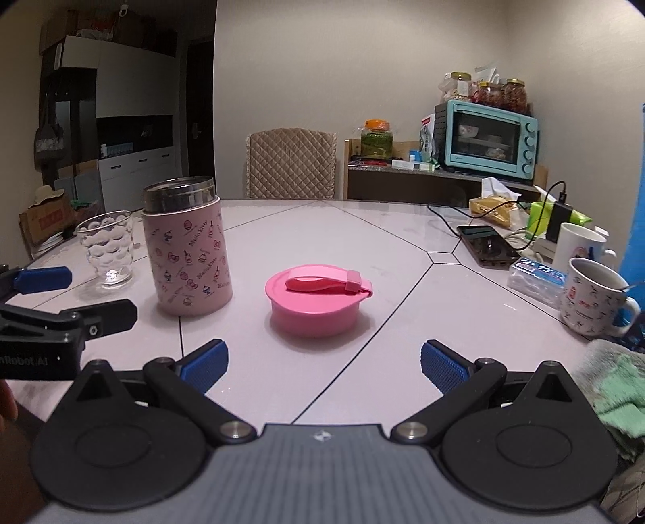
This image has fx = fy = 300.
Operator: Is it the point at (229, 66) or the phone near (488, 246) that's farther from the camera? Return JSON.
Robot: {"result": "point at (229, 66)"}
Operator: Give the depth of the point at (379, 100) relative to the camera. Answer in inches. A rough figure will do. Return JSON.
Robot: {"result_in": 49}
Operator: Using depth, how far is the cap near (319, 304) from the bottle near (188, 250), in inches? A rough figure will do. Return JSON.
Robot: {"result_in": 5}
